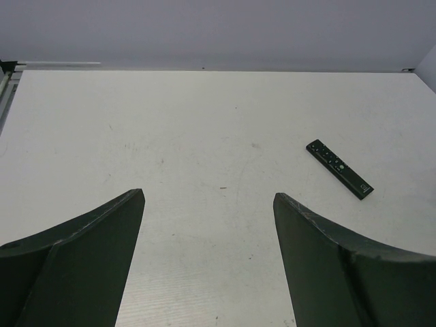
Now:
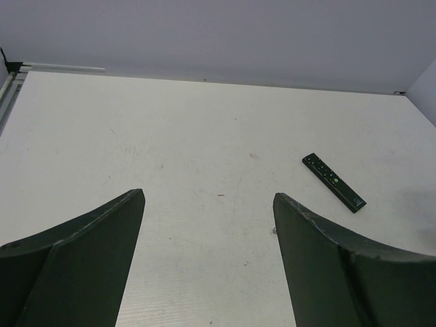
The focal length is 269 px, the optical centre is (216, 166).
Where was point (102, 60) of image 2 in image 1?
[97, 54]
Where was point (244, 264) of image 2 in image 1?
[249, 257]
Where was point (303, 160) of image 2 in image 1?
[307, 147]
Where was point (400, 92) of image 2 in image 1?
[409, 70]
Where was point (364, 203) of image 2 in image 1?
[372, 189]
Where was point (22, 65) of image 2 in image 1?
[16, 64]
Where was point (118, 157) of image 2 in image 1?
[117, 153]
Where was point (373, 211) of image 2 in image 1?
[381, 197]
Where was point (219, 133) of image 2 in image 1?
[220, 123]
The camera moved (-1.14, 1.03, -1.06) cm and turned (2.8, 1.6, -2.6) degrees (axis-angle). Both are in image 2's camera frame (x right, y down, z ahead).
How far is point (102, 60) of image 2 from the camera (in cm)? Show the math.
Match in image 1: (97, 54)
Lens distortion: small
Without the rotation = (97, 54) rotated by (-2.8, -1.6, 2.6) degrees = (95, 62)
Parallax in x = 95 − 102 = -7 px, too small to triangulate
Depth by eye ≈ 65.8 cm
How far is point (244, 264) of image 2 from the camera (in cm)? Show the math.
Match in image 1: (249, 257)
Lens distortion: small
Without the rotation = (249, 257) rotated by (-2.8, -1.6, 2.6) degrees = (237, 273)
Parallax in y = 273 − 264 = 9 px, too small to triangulate
Depth by eye ≈ 41.9 cm
